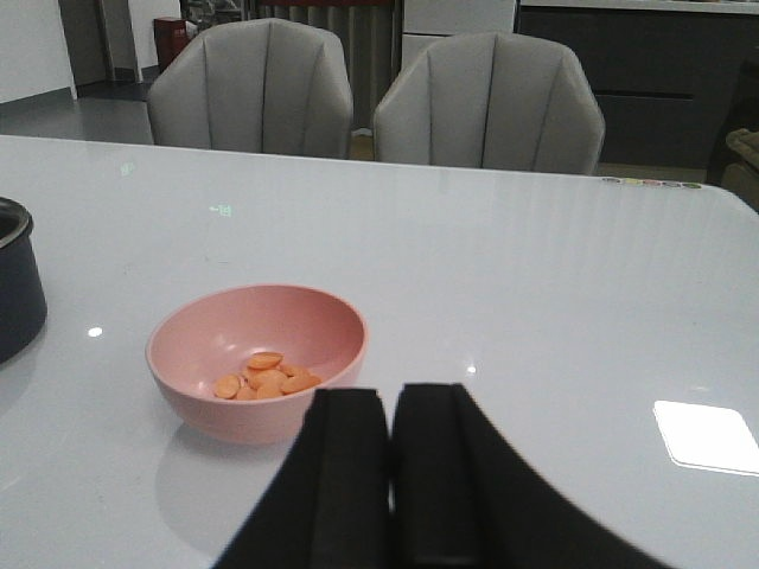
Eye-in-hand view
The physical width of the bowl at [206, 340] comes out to 12.5 cm.
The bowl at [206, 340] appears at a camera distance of 40.1 cm.
